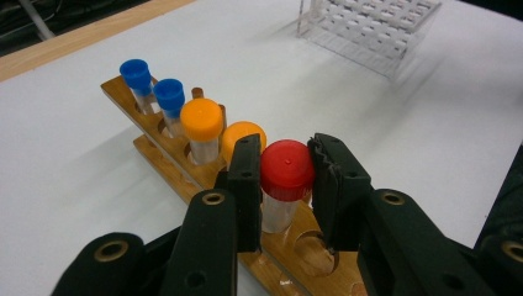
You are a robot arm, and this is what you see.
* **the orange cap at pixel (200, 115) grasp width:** 0.021 meters
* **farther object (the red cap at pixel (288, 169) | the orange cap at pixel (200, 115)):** the orange cap
